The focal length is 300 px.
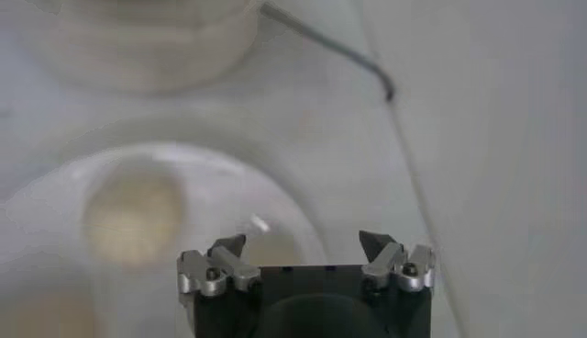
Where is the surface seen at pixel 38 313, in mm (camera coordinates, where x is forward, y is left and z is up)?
(235, 202, -109)

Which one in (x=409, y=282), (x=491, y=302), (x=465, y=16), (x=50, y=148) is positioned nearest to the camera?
(x=409, y=282)

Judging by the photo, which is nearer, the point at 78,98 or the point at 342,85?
the point at 78,98

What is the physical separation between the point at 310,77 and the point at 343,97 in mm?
52

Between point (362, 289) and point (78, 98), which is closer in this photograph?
point (362, 289)

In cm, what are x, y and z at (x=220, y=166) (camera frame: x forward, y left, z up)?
(30.7, 7.6, 0.8)

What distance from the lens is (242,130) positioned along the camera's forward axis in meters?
0.351

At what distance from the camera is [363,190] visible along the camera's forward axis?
0.370 m

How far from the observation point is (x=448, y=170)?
0.422 meters

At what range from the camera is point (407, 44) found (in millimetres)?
491

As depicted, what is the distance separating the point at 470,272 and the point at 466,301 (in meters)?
0.037

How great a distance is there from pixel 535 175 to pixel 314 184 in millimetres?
376

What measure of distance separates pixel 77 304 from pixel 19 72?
0.238 metres

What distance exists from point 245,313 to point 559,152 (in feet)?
2.017

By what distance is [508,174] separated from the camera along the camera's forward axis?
1.493 feet

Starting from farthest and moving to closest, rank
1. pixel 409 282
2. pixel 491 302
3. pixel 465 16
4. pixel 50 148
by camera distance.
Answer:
pixel 465 16, pixel 491 302, pixel 50 148, pixel 409 282

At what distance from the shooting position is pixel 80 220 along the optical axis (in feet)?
0.859

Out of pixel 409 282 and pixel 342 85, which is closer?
pixel 409 282

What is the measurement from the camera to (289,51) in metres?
0.413

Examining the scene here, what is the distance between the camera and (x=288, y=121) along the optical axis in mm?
373

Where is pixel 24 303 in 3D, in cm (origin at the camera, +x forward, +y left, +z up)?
(23.4, 21.2, -10.1)

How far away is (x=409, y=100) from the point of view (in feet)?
1.467

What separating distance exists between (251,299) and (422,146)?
0.360 m
